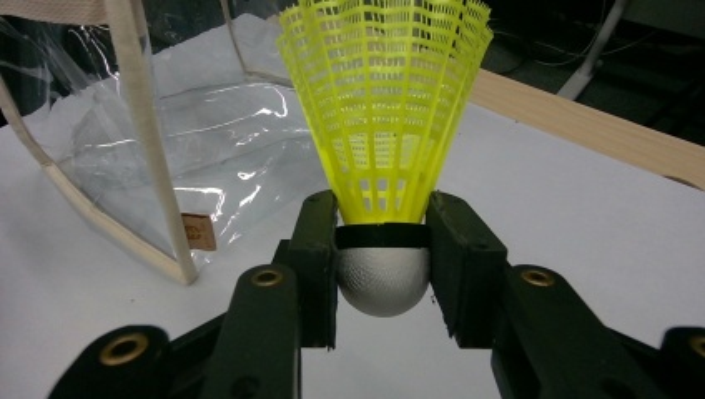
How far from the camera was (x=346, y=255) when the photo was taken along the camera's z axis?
0.082 metres

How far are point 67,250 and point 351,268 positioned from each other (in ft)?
0.941

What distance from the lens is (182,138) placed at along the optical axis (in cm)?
34.2

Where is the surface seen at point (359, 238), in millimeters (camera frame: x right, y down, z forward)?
(2, 9, 82)

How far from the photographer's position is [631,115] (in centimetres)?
128.0

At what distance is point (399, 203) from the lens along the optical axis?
8.4cm

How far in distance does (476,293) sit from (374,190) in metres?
0.030

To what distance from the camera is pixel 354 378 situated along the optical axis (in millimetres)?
209

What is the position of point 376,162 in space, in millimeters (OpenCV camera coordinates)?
(5, -8, 81)

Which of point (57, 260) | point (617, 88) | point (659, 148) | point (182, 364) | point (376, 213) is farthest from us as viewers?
point (617, 88)

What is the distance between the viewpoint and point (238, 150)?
33.1 cm

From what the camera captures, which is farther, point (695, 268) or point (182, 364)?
point (695, 268)

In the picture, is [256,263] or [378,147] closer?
[378,147]

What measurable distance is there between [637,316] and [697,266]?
6.5cm

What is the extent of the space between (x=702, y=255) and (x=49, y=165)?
0.525 m

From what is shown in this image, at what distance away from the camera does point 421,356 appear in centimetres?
21.5

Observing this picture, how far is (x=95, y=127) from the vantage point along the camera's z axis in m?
0.345

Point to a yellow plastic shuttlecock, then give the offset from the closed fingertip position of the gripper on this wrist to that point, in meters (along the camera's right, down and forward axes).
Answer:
[383,100], offset (-0.002, -0.027, -0.036)

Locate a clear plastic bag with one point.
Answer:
(92,125)
